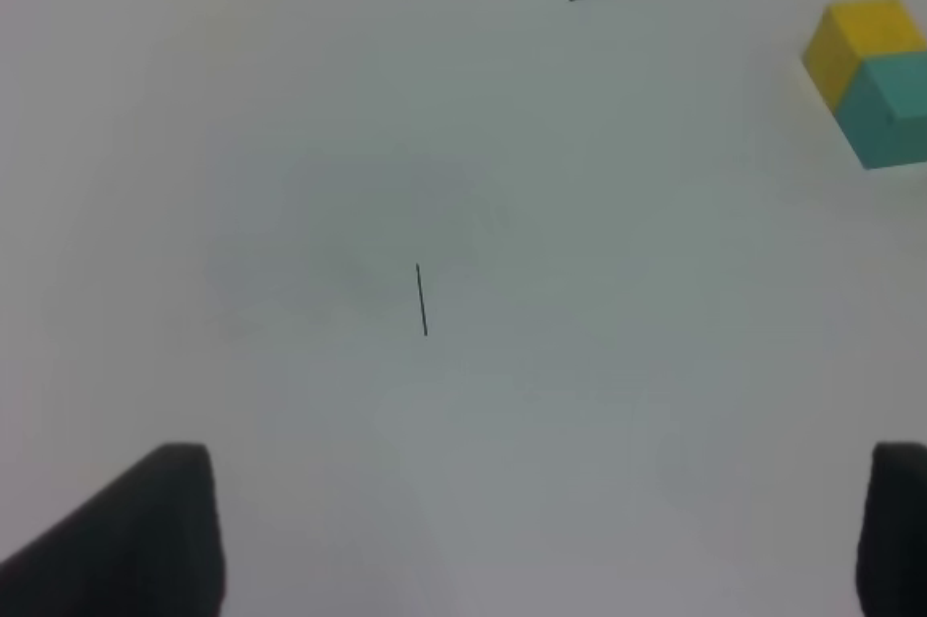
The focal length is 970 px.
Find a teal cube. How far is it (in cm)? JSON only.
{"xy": [902, 111], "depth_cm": 45.7}
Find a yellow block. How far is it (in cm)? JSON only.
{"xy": [876, 26], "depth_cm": 48.5}
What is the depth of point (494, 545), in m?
0.359
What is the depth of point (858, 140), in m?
0.486
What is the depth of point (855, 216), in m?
0.463
